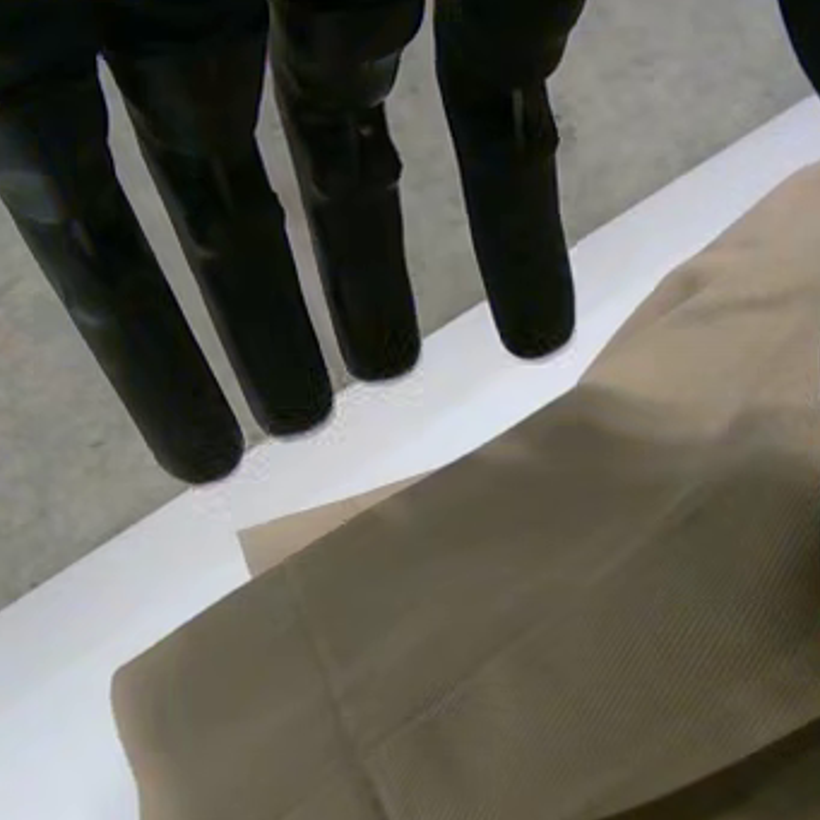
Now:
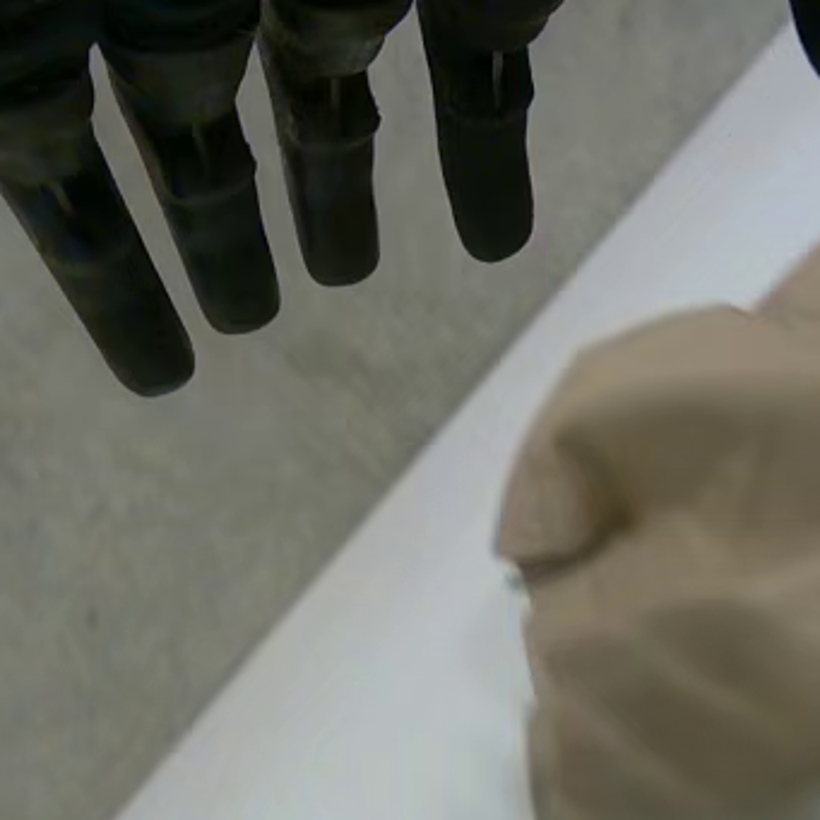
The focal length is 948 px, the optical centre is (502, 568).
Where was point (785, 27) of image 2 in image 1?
out of view
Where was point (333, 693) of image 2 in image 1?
[221, 581]
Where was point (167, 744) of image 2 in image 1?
[1, 597]
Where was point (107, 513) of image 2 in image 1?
[7, 298]
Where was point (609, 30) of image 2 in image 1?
out of view
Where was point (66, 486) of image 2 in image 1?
out of view
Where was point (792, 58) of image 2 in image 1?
out of view
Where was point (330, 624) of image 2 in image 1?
[240, 507]
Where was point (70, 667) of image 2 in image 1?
out of view
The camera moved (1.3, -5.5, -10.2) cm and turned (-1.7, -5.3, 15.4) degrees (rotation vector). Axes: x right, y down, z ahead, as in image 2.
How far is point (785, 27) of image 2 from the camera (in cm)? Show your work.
Same point in image 1: out of view, so can't triangulate
Depth: about 83.3 cm
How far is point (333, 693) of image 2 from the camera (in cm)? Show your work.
Same point in image 1: (221, 581)
Lens distortion: small
Corrected for the turn = (221, 581) rotated by (1.7, 5.3, -15.4) degrees = (323, 614)
Shift in y = 614 - 693 = -79 px
Pixels from centre = 614 - 568 = 46 px
Depth = (focal length * move down - pixels from centre * move ahead) / shift = (948 * (-5.5) - 46 * (-10.2)) / (-79) = (-5214 - (-469.2)) / (-79) = -4744.8 / (-79) = 60.1 cm
